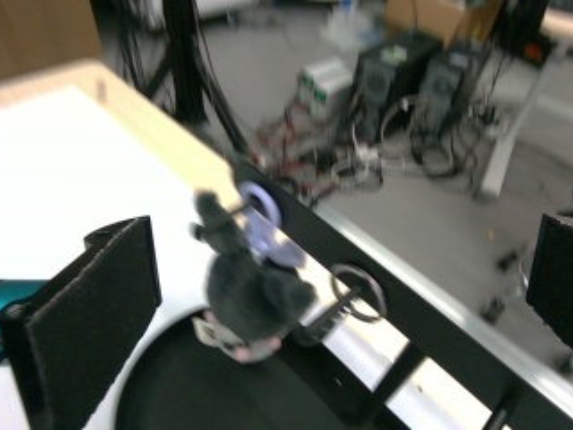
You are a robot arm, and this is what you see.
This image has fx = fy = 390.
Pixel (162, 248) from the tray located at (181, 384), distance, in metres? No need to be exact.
0.14 m

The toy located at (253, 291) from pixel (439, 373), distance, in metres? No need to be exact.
0.21 m

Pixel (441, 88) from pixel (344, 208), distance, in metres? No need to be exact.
0.62 m

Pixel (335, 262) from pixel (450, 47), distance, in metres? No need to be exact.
1.66 m

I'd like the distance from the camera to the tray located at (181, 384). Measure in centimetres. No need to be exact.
30 cm

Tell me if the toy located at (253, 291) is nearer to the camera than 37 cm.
yep

